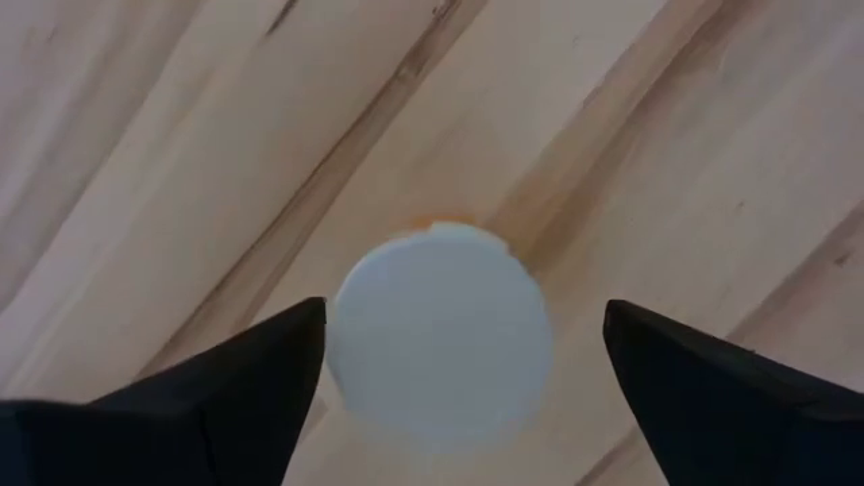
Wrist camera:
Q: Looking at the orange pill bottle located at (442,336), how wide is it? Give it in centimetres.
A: 4.5 centimetres
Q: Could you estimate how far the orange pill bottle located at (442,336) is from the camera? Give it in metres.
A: 0.086 metres
